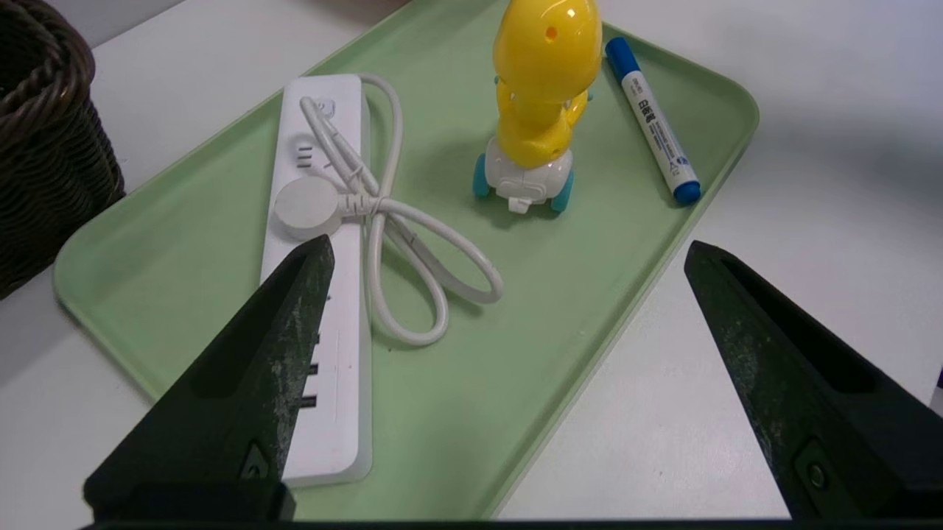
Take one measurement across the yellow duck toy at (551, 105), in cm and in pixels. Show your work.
Actual size ≈ 4.8 cm
Endpoints: (497, 97), (584, 110)
Apparent size = √((584 - 497)² + (110 - 97)²) = 88 px
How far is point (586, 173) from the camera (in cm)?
30.0
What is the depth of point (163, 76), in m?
0.347
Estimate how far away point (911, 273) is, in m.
0.267
